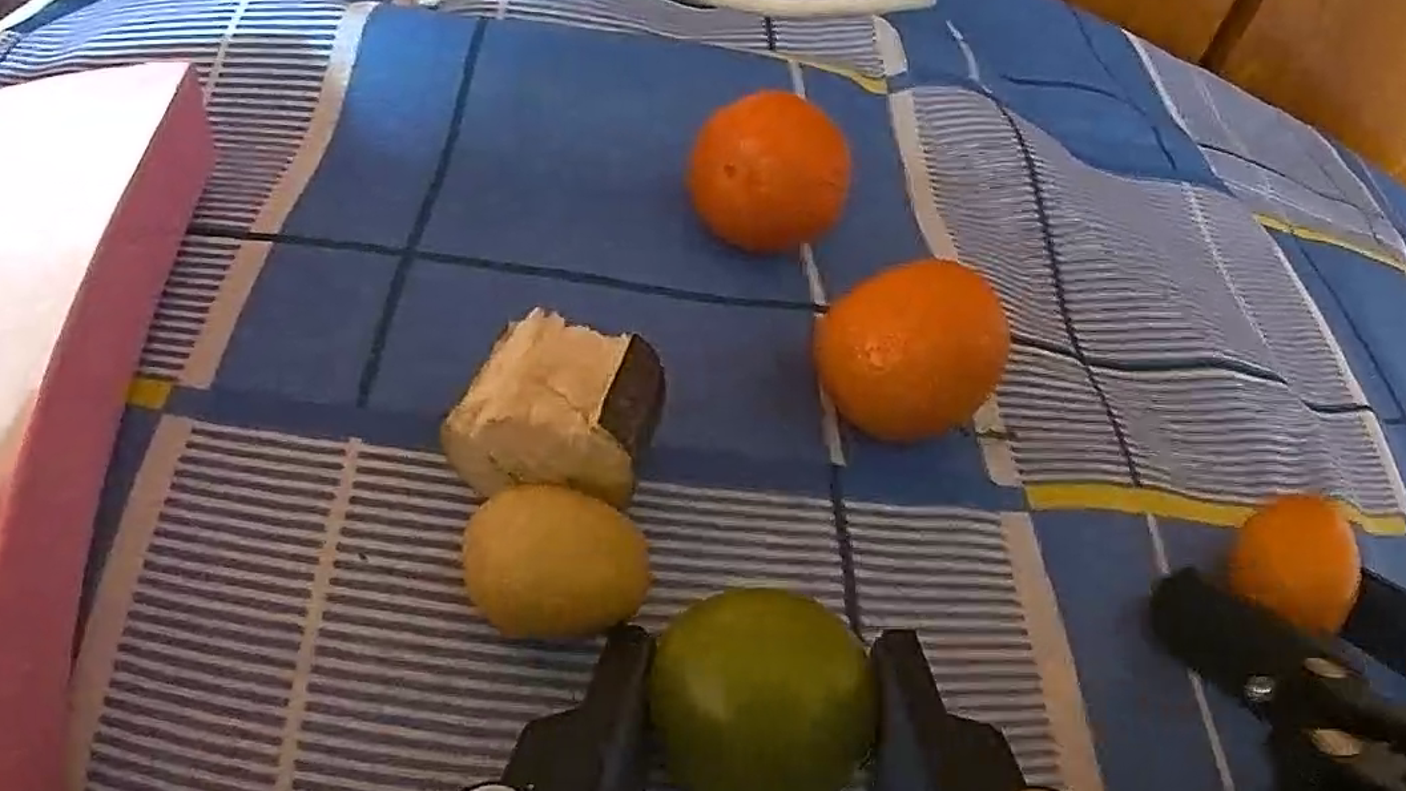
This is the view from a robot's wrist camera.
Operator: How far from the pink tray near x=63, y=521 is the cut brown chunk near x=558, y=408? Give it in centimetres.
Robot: 8.6 centimetres or so.
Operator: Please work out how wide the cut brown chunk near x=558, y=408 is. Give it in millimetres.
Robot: I'd put it at 31 millimetres.
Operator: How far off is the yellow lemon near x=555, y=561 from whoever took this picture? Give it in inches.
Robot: That's 4.5 inches.
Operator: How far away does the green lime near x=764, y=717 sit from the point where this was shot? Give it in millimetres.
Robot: It's 99 millimetres away.
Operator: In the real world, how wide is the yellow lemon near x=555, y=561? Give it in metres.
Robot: About 0.028 metres across.
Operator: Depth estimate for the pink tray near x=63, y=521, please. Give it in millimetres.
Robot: 93 millimetres from the camera.
